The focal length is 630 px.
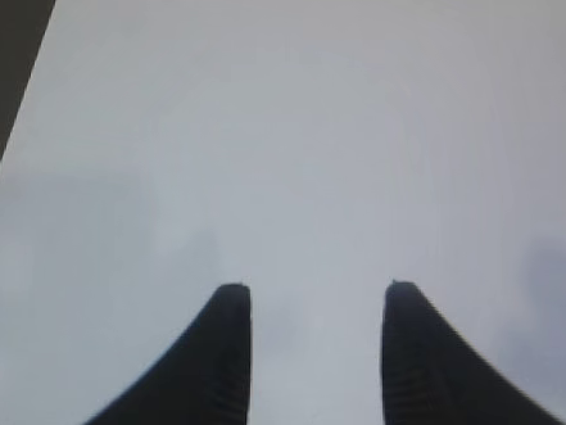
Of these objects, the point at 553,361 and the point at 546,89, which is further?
the point at 546,89

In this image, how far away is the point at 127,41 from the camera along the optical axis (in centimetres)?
42.5

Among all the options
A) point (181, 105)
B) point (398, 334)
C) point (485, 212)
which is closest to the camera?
point (398, 334)

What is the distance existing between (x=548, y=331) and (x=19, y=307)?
0.943 feet

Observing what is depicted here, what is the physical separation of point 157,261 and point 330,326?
10.7 centimetres

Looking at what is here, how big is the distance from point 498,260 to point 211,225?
158 mm

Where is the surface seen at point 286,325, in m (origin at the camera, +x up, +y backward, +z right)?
(-0.059, -0.336, 0.002)

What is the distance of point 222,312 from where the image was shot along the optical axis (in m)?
0.11

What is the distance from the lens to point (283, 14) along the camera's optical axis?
0.40m

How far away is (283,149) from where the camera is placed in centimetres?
37.0

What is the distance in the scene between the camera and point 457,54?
364mm

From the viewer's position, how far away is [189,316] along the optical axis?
0.35m

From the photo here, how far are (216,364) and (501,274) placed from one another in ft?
0.85

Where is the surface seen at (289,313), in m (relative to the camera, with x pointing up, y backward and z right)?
(-0.053, -0.338, 0.003)

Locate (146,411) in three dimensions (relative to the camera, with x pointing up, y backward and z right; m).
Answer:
(-0.024, -0.079, -0.016)

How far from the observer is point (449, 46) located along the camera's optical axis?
367 mm

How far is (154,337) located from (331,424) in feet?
0.35

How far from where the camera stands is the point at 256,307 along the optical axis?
34.3 cm

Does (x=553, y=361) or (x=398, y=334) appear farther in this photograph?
(x=553, y=361)

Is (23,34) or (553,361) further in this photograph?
(23,34)

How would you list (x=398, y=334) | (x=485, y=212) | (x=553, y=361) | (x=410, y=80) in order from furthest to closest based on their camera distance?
(x=410, y=80) > (x=485, y=212) > (x=553, y=361) > (x=398, y=334)

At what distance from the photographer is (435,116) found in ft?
1.16
